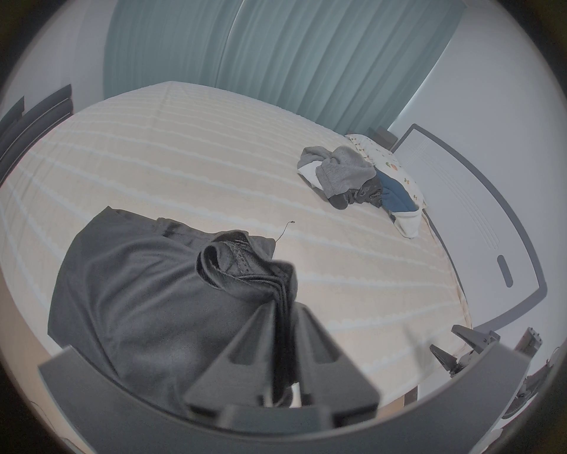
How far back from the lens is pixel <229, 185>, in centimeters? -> About 29 cm
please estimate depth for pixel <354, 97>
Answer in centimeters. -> About 104 cm
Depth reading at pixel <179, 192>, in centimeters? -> About 24 cm
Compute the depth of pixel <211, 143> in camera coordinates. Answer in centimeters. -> About 35 cm
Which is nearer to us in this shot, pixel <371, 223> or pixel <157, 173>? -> Pixel <157, 173>
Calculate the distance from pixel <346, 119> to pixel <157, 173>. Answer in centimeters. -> About 162 cm
